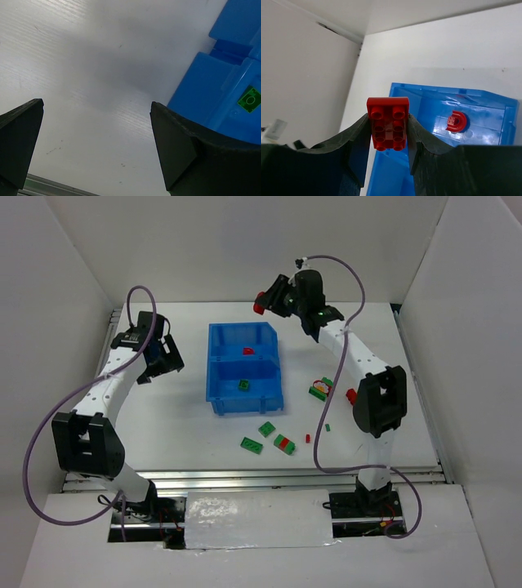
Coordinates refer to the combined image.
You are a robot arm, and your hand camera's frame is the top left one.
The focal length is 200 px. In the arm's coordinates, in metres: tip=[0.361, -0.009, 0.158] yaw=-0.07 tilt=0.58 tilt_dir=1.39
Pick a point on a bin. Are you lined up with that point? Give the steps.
Bin: at (225, 85)
Going straight down, the gripper lands at: (92, 63)
Error right in the picture: about 0.131 m
Error up in the picture: about -0.002 m
Picture right, in the arm's axes = (cos(yaw), sin(yaw)) = (cos(-0.07), sin(-0.07)) = (0.998, -0.070)
Picture up, in the arm's axes = (-sin(yaw), cos(yaw)) = (0.070, 0.998)
Move = error right * picture right + error up * picture up = 0.131 * (0.998, -0.070) + (-0.002) * (0.070, 0.998) = (0.131, -0.011) m
Target = tip + move = (0.361, -0.009) + (0.131, -0.011) = (0.492, -0.020) m
Length of the move = sqrt(0.131^2 + (-0.011)^2) = 0.131 m
Lined up (within 0.02 m)? 0.131 >= 0.02, so no
